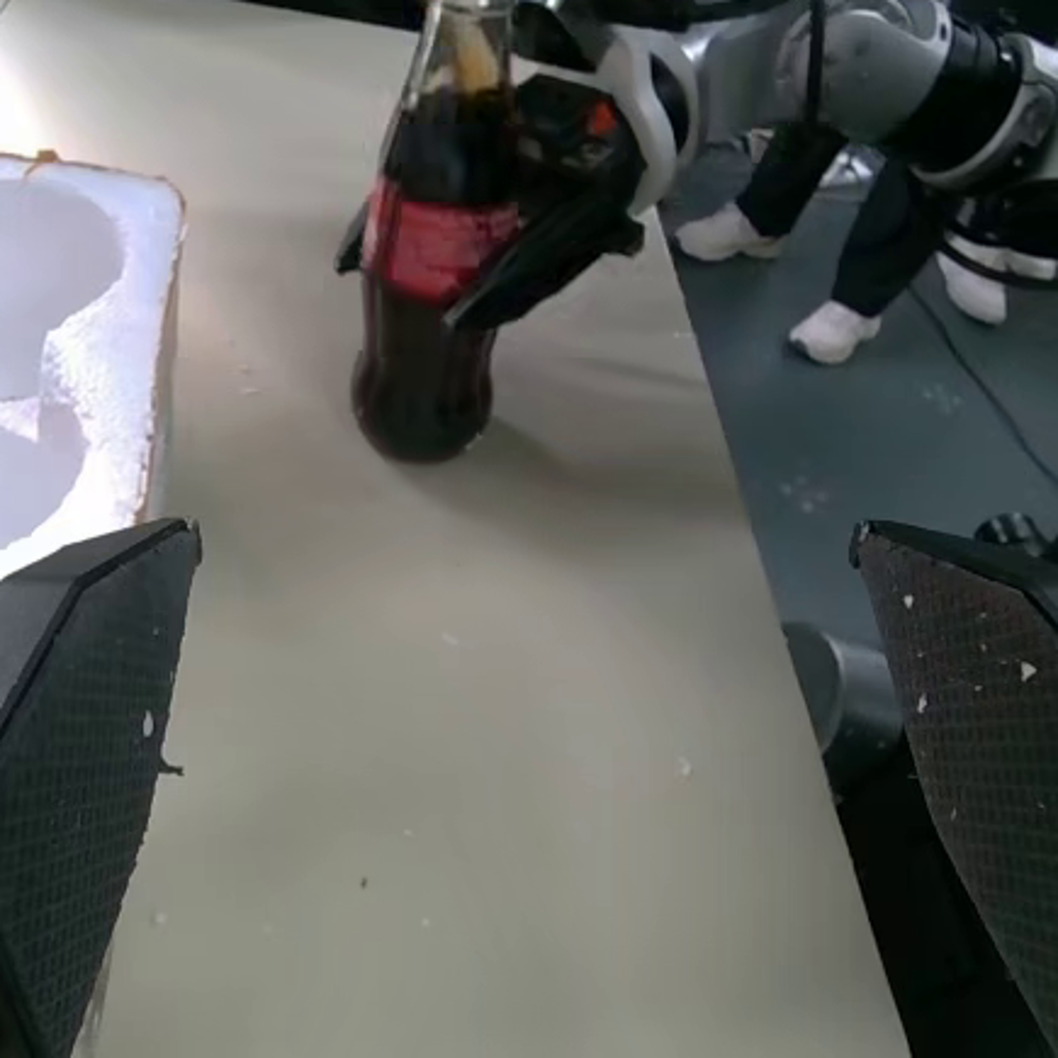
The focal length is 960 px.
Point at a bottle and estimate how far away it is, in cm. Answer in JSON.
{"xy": [443, 205], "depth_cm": 28.6}
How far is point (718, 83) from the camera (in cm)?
34.1
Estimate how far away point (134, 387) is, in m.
0.225
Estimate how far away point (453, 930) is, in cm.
24.7
